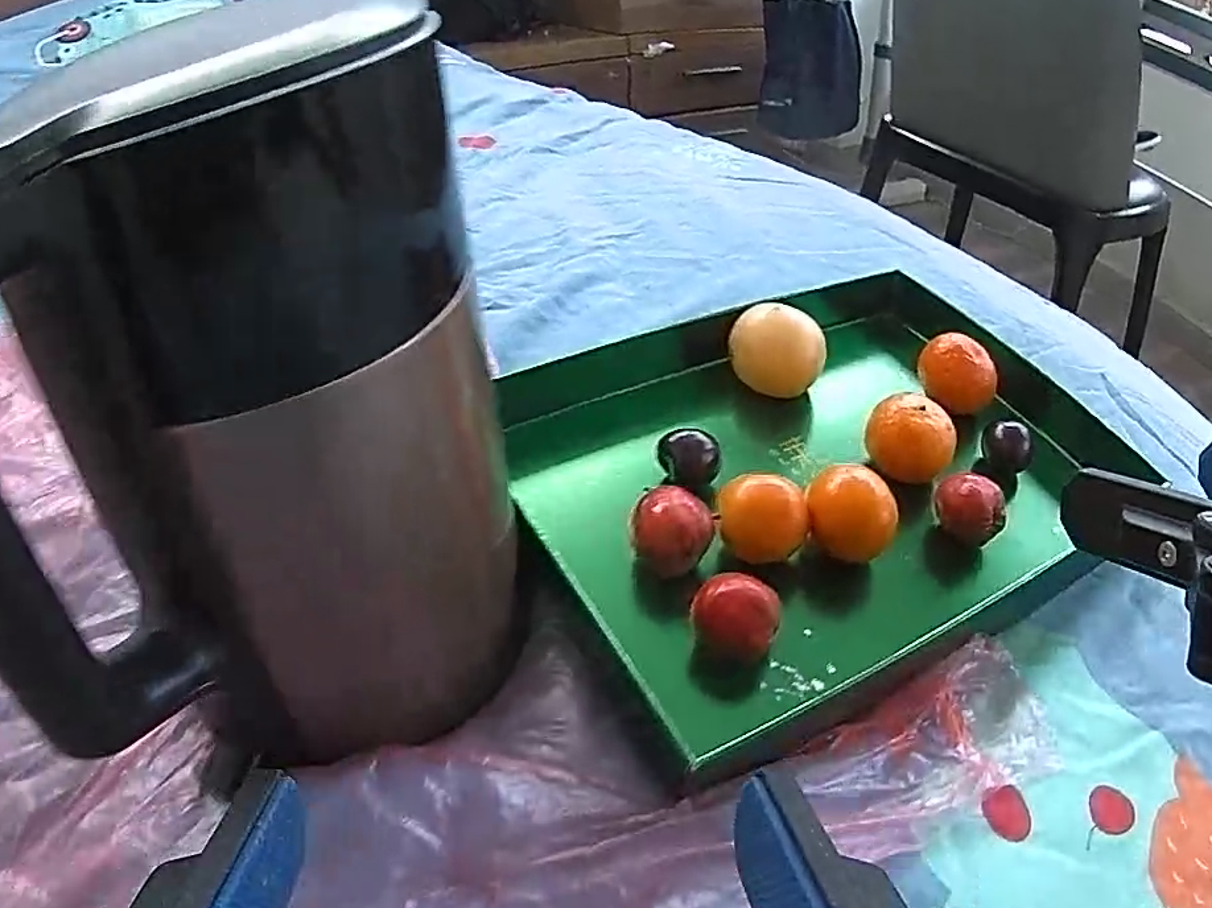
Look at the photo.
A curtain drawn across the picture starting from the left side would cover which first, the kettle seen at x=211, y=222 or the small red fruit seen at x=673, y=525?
The kettle.
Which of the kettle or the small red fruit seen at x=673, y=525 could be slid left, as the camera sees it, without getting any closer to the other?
The kettle.
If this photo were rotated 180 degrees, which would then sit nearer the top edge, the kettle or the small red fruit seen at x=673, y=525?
The small red fruit.
